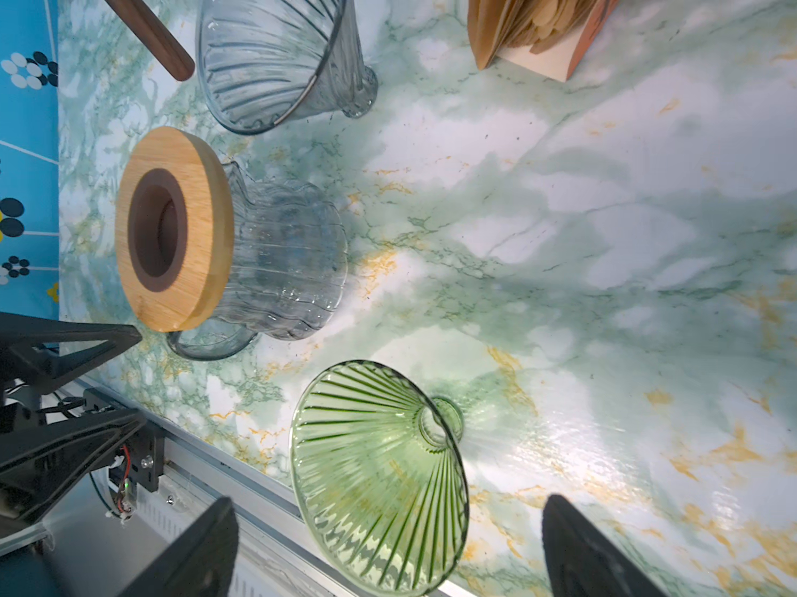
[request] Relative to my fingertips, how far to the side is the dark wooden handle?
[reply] Left: 18.1 centimeters
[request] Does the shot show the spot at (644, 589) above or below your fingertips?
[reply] Below
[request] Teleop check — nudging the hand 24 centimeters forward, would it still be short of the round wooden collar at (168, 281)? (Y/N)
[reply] N
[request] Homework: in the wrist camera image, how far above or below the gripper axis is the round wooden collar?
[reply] Up: 1.8 centimeters
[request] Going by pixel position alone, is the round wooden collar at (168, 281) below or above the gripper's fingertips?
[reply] Above
